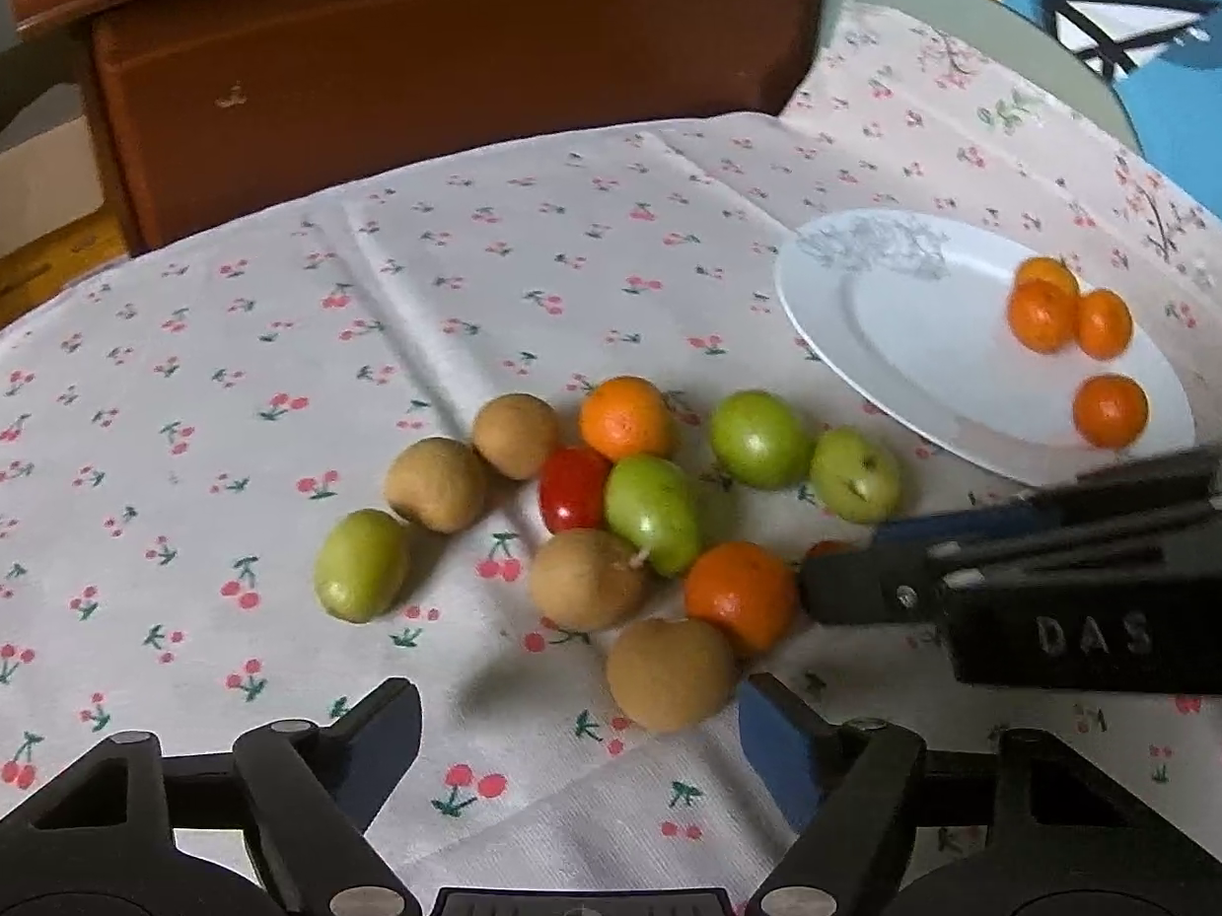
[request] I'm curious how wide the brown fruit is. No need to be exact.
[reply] around 31 mm
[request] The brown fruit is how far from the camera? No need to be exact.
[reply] around 165 mm
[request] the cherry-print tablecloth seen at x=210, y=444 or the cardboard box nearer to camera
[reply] the cherry-print tablecloth
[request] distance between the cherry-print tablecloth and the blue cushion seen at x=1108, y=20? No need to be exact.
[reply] around 478 mm
